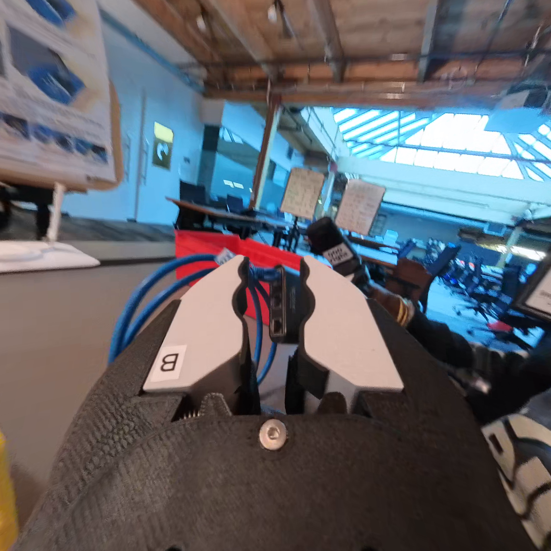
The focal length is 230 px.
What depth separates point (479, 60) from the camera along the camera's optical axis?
303.4 cm

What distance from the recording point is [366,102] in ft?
12.437

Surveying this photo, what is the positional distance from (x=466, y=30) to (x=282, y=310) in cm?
448.2

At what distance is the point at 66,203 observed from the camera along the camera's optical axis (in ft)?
12.467

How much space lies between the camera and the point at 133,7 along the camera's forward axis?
3.604 meters

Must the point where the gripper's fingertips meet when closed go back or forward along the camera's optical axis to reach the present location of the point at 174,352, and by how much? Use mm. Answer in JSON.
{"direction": "back", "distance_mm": 72}

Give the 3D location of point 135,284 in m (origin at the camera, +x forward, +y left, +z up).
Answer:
(0.428, 0.260, -0.016)

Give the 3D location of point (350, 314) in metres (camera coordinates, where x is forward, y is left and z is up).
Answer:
(0.085, -0.028, -0.014)

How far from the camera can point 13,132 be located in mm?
351

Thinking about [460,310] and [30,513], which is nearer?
[30,513]

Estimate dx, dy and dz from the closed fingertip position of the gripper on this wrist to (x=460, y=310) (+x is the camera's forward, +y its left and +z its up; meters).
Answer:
(3.785, -3.139, -0.602)

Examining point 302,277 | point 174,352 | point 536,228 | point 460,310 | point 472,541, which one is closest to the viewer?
point 472,541

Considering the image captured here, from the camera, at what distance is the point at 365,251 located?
7.088 feet

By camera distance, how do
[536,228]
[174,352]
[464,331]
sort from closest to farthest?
1. [174,352]
2. [464,331]
3. [536,228]

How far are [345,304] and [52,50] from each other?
24.67 inches

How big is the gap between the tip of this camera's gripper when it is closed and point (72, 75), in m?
0.564

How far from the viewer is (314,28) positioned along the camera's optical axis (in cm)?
326.1

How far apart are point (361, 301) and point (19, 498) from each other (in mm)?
214

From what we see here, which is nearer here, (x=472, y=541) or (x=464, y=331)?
(x=472, y=541)

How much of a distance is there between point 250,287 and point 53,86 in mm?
529

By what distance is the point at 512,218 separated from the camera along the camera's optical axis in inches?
189.41

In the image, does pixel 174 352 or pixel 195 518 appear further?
pixel 174 352

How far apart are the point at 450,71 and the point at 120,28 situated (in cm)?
484.6

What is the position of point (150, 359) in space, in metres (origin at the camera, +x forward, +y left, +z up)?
(0.070, 0.038, -0.025)

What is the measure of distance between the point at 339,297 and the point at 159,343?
0.068 meters

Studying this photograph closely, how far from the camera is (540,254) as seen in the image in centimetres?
434.9

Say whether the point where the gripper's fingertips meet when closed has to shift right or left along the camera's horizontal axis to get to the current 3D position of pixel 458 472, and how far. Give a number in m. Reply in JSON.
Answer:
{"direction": "right", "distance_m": 0.038}
